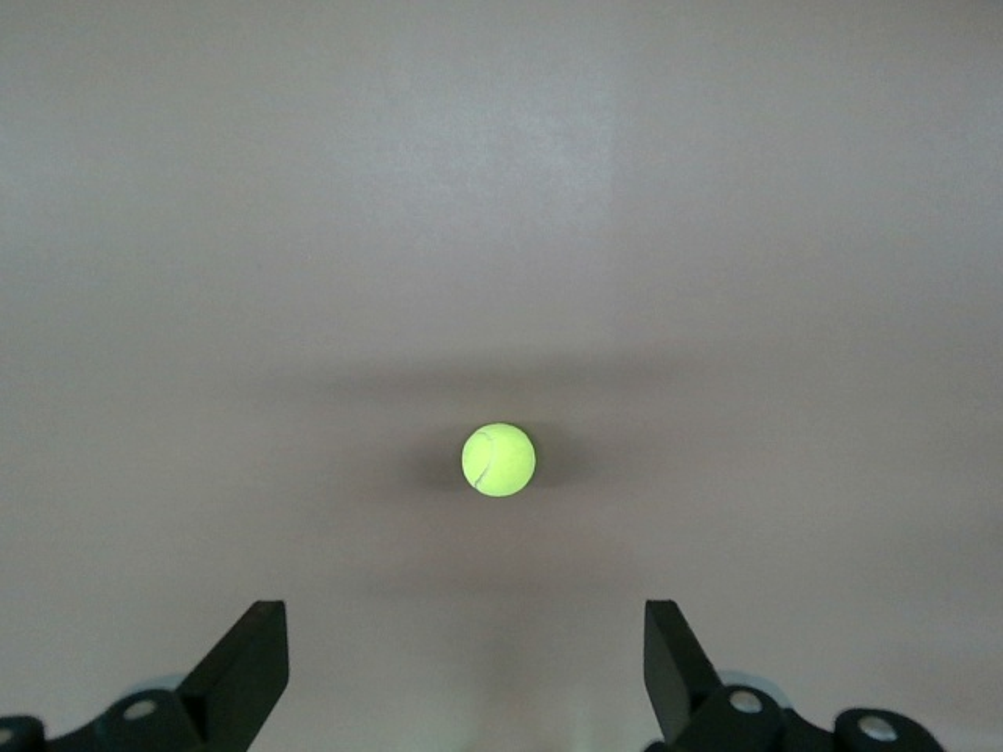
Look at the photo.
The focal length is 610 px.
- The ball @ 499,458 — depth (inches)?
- About 20.0in.
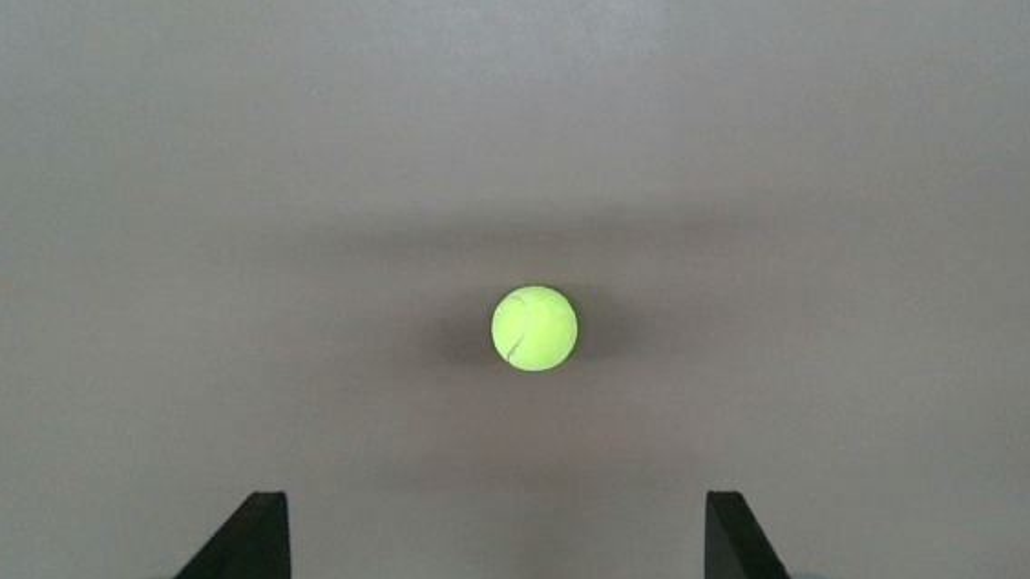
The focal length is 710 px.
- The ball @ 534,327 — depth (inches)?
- About 20.1in.
